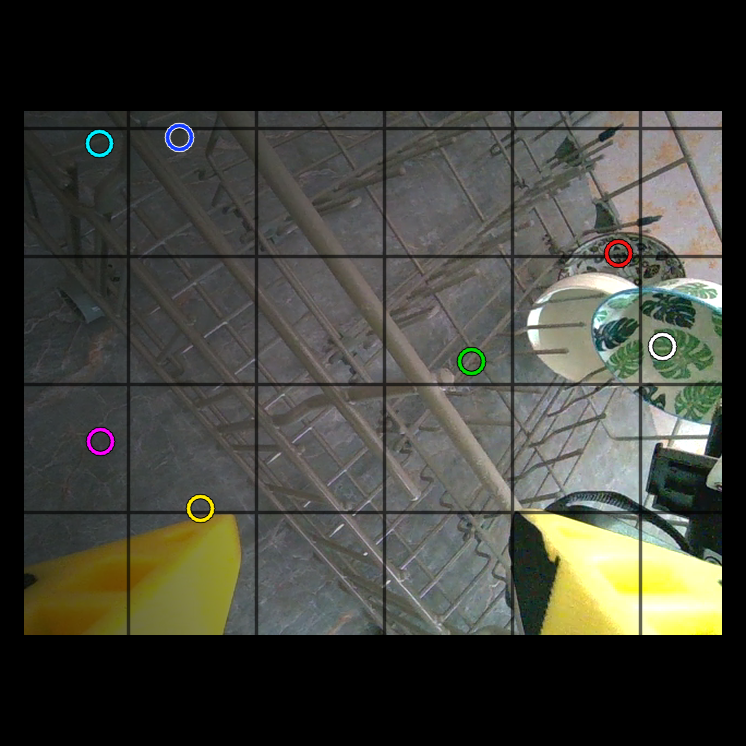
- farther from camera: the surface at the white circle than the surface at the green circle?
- No
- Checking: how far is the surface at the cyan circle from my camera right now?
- That's 28.8 cm.
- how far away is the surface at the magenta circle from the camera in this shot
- It's 26.2 cm away.
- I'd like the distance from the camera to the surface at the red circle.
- Approximately 42.8 cm.
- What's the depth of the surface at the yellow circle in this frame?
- It's about 28.6 cm away.
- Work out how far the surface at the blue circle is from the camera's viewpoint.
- Looks like 31.7 cm.
